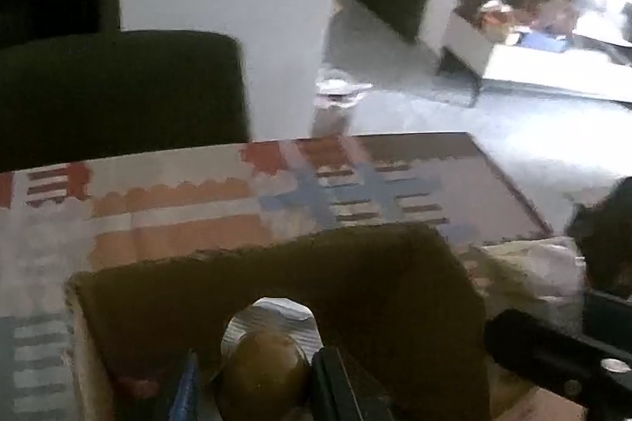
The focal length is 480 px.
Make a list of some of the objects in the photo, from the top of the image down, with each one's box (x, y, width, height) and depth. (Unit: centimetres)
trash bin: [311, 68, 62, 69], 162.6 cm
clear plastic bag: [465, 237, 121, 94], 12.5 cm

